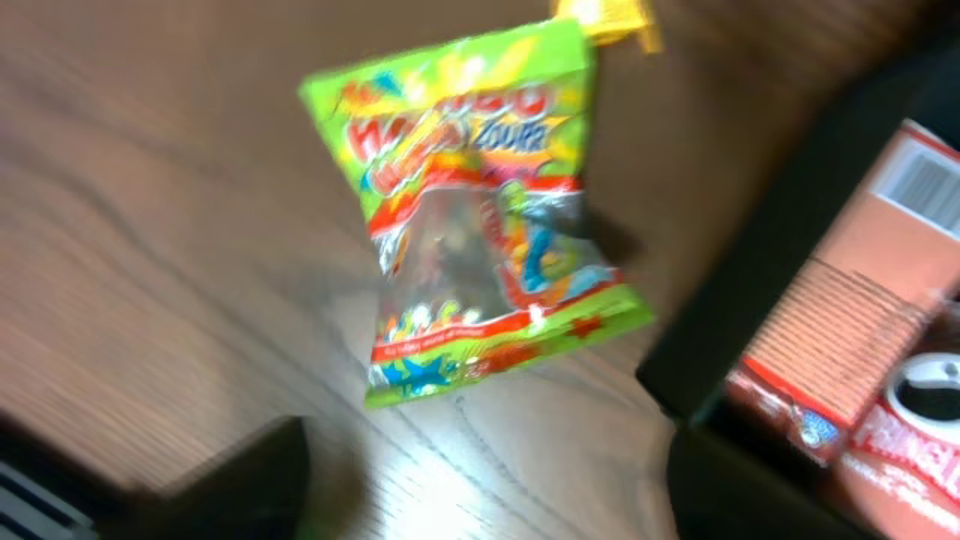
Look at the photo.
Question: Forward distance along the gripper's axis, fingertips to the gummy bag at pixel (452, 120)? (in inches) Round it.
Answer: 7 inches forward.

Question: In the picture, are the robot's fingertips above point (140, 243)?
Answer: No.

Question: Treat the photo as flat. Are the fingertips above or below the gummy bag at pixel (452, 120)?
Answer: The fingertips appear below the gummy bag at pixel (452, 120) in the photo.

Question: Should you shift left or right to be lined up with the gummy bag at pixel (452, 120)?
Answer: Left, that's it.

